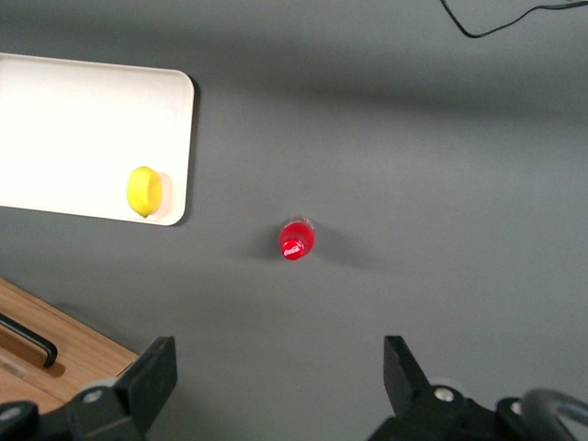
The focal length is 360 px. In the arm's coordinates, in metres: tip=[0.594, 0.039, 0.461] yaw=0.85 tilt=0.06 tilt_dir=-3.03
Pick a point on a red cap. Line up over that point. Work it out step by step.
Red cap: at (297, 236)
Spot straight below the gripper: (302, 243)
Error right in the picture ≈ -0.007 m
Error up in the picture ≈ 0.007 m
Picture right, in the arm's axes = (cos(yaw), sin(yaw)) = (cos(0.85), sin(0.85)) = (0.660, 0.751)
Picture up, in the arm's axes = (-sin(yaw), cos(yaw)) = (-0.751, 0.660)
Move = error right · picture right + error up · picture up = -0.007 · (0.660, 0.751) + 0.007 · (-0.751, 0.660) = (-0.010, -0.001) m
Goal = tip + move = (0.594, 0.039) + (-0.010, -0.001) = (0.584, 0.038) m
Distance to move = √((-0.010)² + (-0.001)²) = 0.010 m
Already lined up (within 0.02 m)? 0.010 < 0.02, so yes
